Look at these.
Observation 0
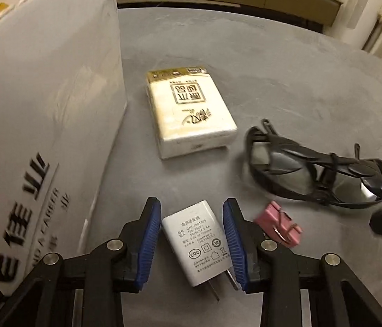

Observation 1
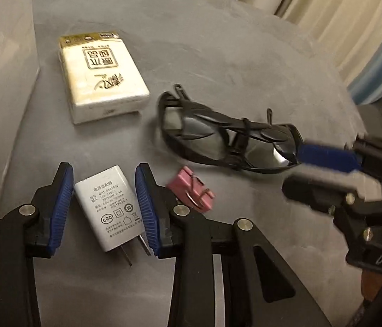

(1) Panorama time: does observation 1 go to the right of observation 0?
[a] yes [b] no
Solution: a
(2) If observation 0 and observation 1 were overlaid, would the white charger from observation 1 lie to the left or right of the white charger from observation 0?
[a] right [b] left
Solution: b
